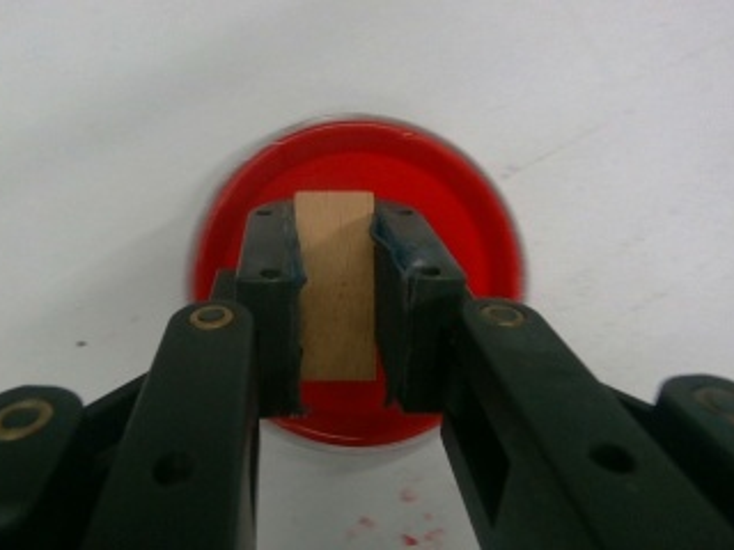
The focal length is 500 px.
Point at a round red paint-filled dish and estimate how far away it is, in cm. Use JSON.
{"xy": [377, 154], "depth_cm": 12.0}
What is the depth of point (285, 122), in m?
0.133
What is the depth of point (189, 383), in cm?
6.4
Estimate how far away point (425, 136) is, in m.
0.117
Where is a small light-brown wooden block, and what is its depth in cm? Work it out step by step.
Location: (333, 211)
Edge pixels: (333, 193), (336, 378)
Size in pixels = √((336 - 333)² + (378 - 193)²) = 185 px
Actual size ≈ 3.8 cm
Distance from the camera = focal length · actual size / size in pixels = 500 · 3.8 / 185 = 10.3 cm
